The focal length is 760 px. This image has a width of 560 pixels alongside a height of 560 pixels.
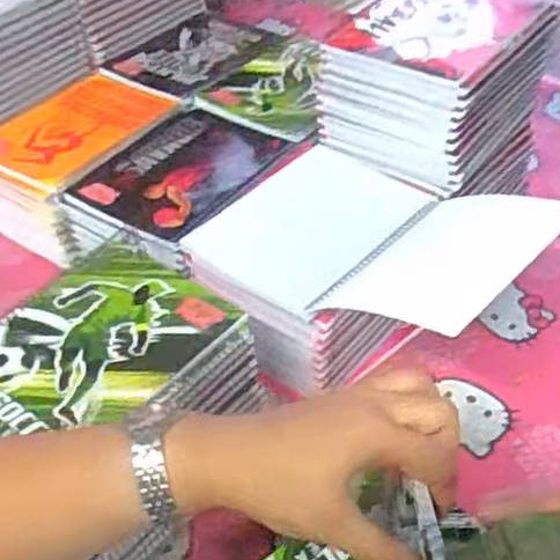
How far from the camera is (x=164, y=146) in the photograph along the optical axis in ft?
2.67

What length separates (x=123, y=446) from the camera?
1.239 feet

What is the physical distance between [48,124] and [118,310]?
363mm

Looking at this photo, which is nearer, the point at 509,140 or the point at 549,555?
the point at 549,555

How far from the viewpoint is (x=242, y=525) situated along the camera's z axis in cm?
59.4

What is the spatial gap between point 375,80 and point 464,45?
89 millimetres

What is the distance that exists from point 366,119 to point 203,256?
0.21m

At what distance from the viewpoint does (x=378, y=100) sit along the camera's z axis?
722 millimetres

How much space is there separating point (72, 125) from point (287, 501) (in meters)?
0.62

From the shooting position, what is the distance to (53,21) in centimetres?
88.9

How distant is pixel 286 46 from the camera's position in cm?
95.2

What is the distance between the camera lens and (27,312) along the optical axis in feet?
1.94

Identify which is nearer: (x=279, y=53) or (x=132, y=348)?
(x=132, y=348)

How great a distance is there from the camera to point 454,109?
67.7 cm

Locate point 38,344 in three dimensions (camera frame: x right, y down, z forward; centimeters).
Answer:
(-18.0, 4.8, 57.1)

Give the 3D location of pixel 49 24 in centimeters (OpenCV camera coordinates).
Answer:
(-26.3, -29.1, 88.6)

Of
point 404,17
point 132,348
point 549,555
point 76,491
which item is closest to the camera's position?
point 549,555

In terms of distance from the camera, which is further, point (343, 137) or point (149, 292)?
point (343, 137)

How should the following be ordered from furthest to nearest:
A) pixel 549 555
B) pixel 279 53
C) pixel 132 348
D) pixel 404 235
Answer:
pixel 279 53 → pixel 404 235 → pixel 132 348 → pixel 549 555

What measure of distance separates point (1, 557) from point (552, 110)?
884 mm

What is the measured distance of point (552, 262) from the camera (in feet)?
2.63

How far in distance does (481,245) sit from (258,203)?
23.0cm

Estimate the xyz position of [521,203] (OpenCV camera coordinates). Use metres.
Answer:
(0.200, -0.064, 0.632)
